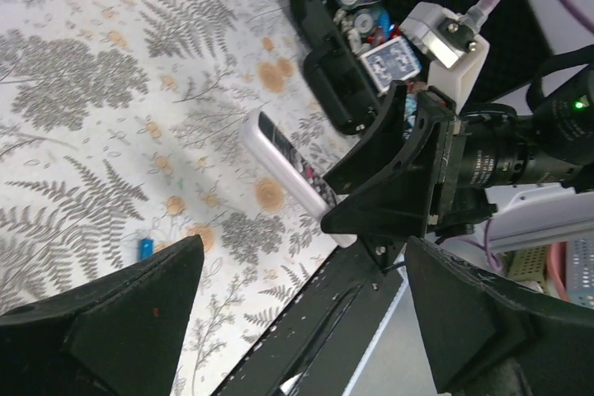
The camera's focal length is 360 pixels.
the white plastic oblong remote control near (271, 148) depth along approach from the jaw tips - 11 centimetres
